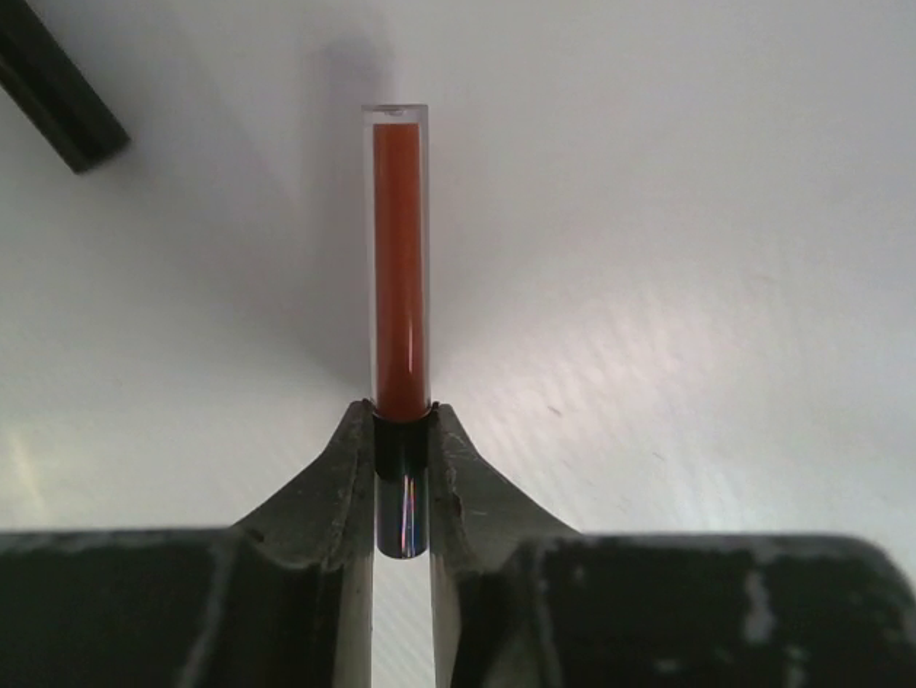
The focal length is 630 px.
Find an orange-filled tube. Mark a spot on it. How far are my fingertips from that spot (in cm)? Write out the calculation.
Where the fingertips would meet: pixel (404, 415), depth ~ 14.9 cm
Orange-filled tube: pixel (396, 140), depth ~ 12.0 cm
Ahead = object depth - fingertip depth = 12.0 - 14.9 = -2.9 cm
Right of the fingertips ~ -0.1 cm
Down from the fingertips ~ -5.6 cm
Straight-line distance = sqrt(ahead**2 + right**2 + down**2) = sqrt((-2.9)**2 + (-0.1)**2 + (-5.6)**2) = 6.3 cm
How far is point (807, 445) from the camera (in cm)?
17.7
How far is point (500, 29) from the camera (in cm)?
12.7
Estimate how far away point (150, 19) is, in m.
0.121
